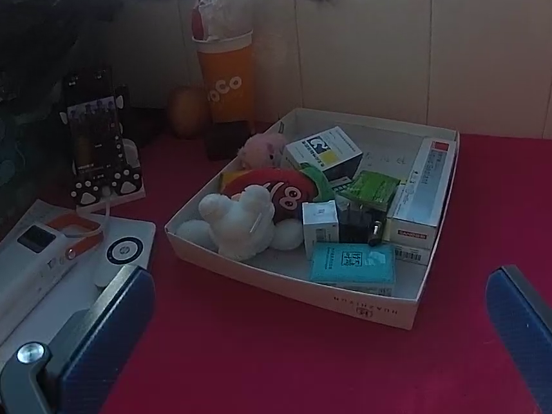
What depth would a depth sensor at the camera report for the orange cup, in cm? Roughly is fine. Leave out the unit. Answer: 53
Which is at less depth: the red plush toy at (x=290, y=189) or the white plush toy at (x=240, y=224)? Answer: white plush toy
Would you mind estimating how wide the orange cup is, in cm? Roughly is fine. Leave out the unit. Answer: 7
What's the 3D distance the white plush toy at (x=240, y=224) to the orange cup at (x=226, y=61), in cm? Roughly is fine. Leave out the unit. Answer: 28
